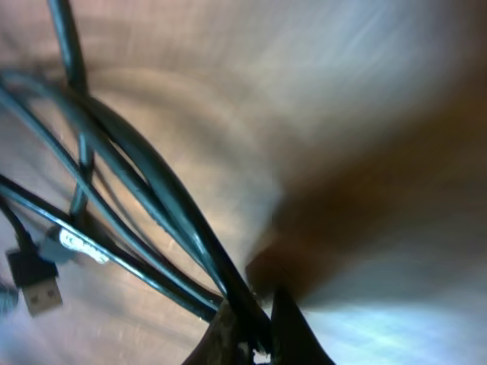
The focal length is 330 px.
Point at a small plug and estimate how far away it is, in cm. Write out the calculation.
Position in the image: (33, 272)
Edges: (28, 251), (45, 311)
Apparent size = √((45 − 28)² + (311 − 251)²) = 62 px
True size ≈ 2.6 cm
Depth = focal length × true size ÷ apparent size = 330 × 2.6 ÷ 62 = 13.8 cm
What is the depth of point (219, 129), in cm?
7.5
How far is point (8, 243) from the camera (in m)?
0.17
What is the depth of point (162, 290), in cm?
12.2
